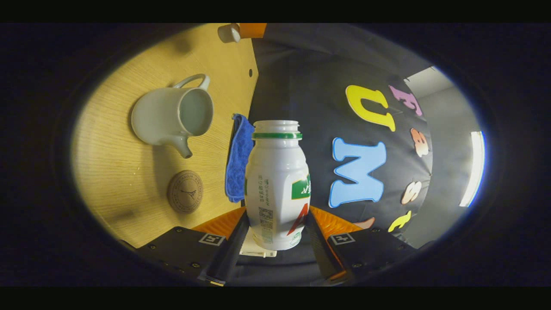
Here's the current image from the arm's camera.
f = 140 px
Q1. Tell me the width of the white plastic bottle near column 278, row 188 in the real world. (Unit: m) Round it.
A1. 0.05 m

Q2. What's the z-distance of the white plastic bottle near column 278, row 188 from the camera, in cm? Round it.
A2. 10 cm

